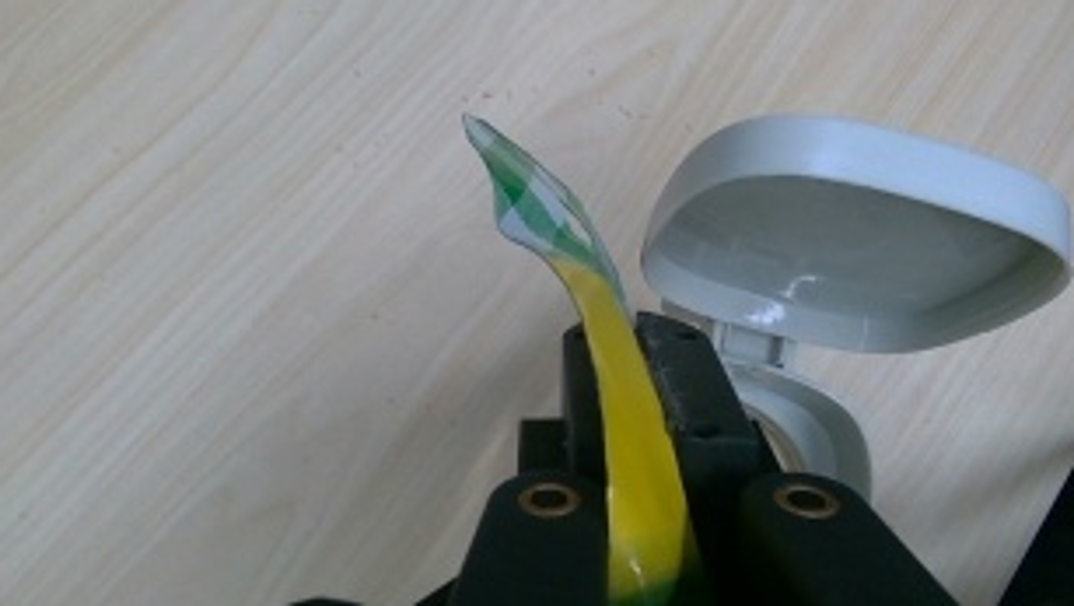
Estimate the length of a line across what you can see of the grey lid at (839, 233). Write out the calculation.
Actual span ≈ 7.4 cm
Opposite edges: (662, 192), (1060, 286)
Span in the image = √((1060 − 662)² + (286 − 192)²) = 409 px
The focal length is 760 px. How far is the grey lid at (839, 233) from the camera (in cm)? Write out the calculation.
Depth = focal length × actual span ÷ span in the image = 760 × 7.4 ÷ 409 = 13.8 cm
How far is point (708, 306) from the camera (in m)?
0.188
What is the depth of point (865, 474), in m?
0.189
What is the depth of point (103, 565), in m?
0.259
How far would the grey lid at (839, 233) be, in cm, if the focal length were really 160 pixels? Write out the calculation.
Depth = focal length × actual span ÷ span in the image = 160 × 7.4 ÷ 409 = 2.9 cm
